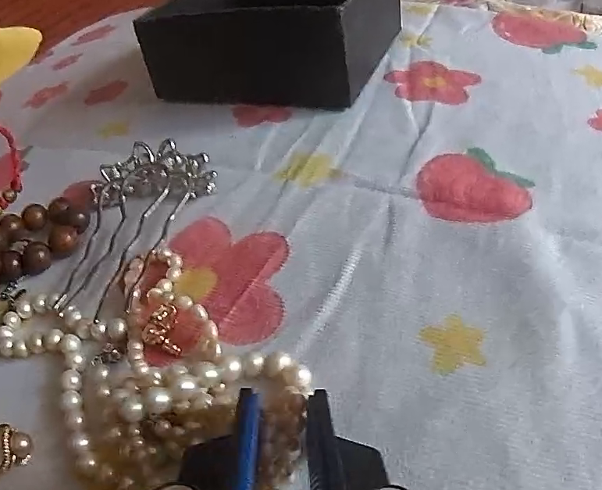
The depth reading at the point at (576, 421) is 114 millimeters.
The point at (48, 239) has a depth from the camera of 190 millimeters.
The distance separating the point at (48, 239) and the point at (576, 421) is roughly 211 millimeters.
